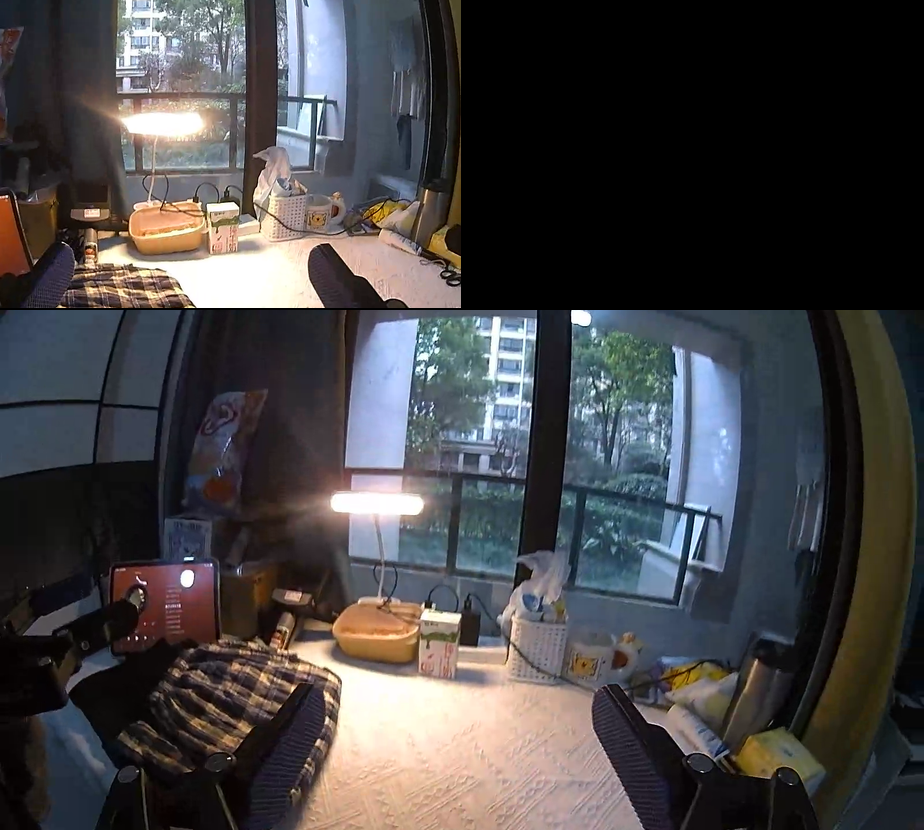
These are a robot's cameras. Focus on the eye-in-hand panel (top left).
the carton seen at (220, 233) grip opening ... 7 cm.
